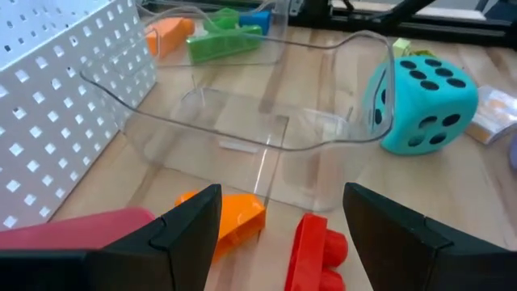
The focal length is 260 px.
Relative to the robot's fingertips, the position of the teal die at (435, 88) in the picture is higher.
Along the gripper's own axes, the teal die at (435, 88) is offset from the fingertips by 6.1 inches to the right, 1.0 inches up and 6.1 inches forward.
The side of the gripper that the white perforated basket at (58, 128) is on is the left.
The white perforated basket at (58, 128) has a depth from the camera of 9.2 inches.
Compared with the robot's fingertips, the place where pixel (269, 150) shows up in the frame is higher.
